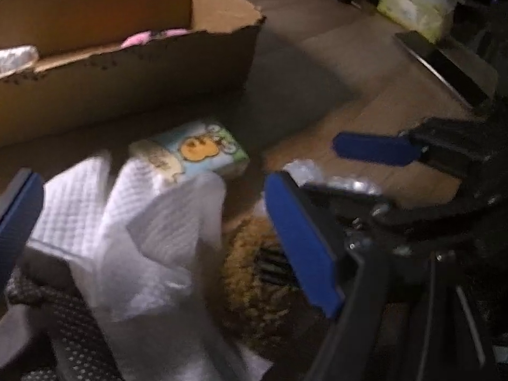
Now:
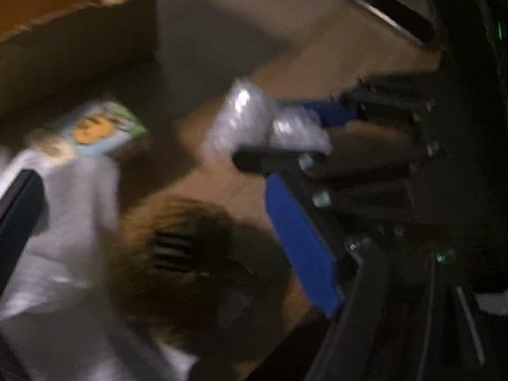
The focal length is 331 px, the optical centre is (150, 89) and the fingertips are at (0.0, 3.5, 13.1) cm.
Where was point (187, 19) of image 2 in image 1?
[273, 55]
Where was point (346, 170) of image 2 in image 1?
[418, 218]
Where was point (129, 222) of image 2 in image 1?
[241, 239]
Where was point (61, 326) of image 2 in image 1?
[161, 329]
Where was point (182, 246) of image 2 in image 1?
[282, 263]
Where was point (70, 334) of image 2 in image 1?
[168, 336]
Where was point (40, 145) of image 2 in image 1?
[147, 155]
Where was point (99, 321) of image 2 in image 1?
[197, 326]
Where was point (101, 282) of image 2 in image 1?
[199, 290]
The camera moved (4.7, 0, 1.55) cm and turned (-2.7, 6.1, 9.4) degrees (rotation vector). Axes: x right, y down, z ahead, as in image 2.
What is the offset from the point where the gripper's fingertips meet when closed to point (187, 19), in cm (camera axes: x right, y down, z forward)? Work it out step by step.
Match in image 1: (273, 55)
Lens distortion: too large to triangulate
Estimated depth ≈ 32.9 cm
Right of the camera = (x - centre x) * depth / focal length = (187 - 150) * 32.9 / 331 = 3.7 cm
Down from the camera = (y - centre y) * depth / focal length = (19 - 89) * 32.9 / 331 = -7.0 cm
Offset = (right, down, depth) - fingertips = (3.7, -7.0, 32.9) - (0.0, 3.5, 13.1) = (3.7, -10.5, 19.8) cm
Between the fingers? no
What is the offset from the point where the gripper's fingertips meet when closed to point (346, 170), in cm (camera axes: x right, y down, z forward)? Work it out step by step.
Match in image 1: (418, 218)
Lens distortion: too large to triangulate
Estimated depth ≈ 11.9 cm
Right of the camera ≈ 8.3 cm
Down from the camera ≈ 3.5 cm
Offset = (right, down, depth) - fingertips = (8.3, 3.5, 11.9) - (0.0, 3.5, 13.1) = (8.3, 0.0, -1.2) cm
Between the fingers? no
